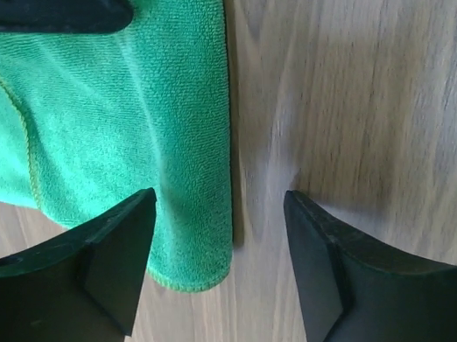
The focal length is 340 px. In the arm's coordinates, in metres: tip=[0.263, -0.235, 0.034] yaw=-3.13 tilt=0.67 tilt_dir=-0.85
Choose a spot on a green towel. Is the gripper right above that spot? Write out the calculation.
Green towel: at (67, 123)
Spot straight below the gripper: (228, 188)
Error right in the picture: about -0.096 m
Error up in the picture: about 0.020 m
Picture right, in the arm's axes = (cos(yaw), sin(yaw)) = (cos(-3.13), sin(-3.13)) = (-1.000, -0.012)
Picture up, in the arm's axes = (-sin(yaw), cos(yaw)) = (0.012, -1.000)
Move = error right * picture right + error up * picture up = -0.096 * (-1.000, -0.012) + 0.020 * (0.012, -1.000) = (0.096, -0.019) m
Target = tip + move = (0.263, -0.235) + (0.096, -0.019) = (0.359, -0.254) m
Distance to move = sqrt(0.096^2 + (-0.019)^2) = 0.098 m
Lined up (within 0.02 m)? 0.098 >= 0.02, so no
